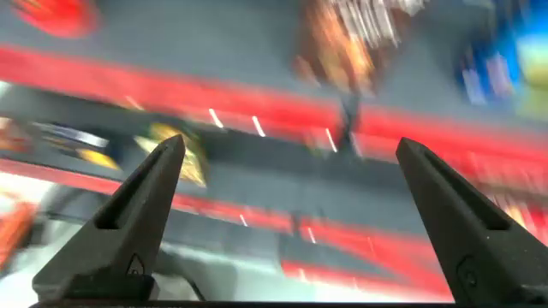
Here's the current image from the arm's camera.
The depth of point x=383, y=138 is thirteen inches.
The depth of point x=200, y=197 is twenty-five inches.
The photo places point x=340, y=180 at a depth of twenty-six inches.
Of point x=228, y=136 and point x=308, y=124, the one with the larger depth is point x=228, y=136.
The distance of point x=308, y=124 from point x=383, y=138 is about three inches.
Point x=215, y=101 sits twelve inches from the camera.
